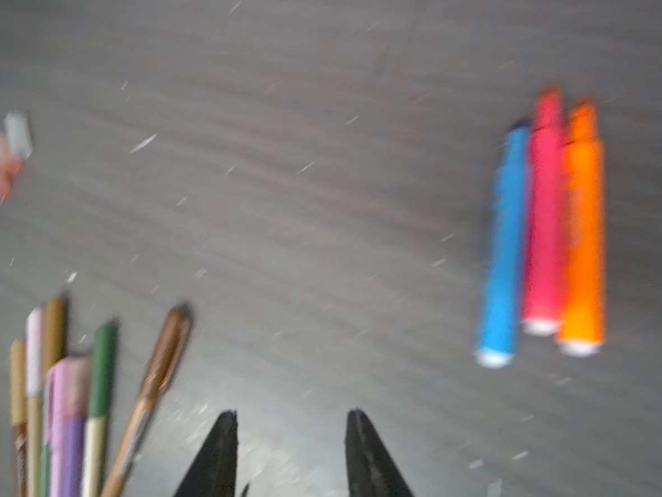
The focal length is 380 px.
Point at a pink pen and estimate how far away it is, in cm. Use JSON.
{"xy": [543, 279], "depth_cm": 18.8}
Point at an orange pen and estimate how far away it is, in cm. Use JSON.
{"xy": [581, 338], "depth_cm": 17.8}
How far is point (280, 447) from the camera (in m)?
0.23
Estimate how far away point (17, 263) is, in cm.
34.0
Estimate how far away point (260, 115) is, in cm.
27.9
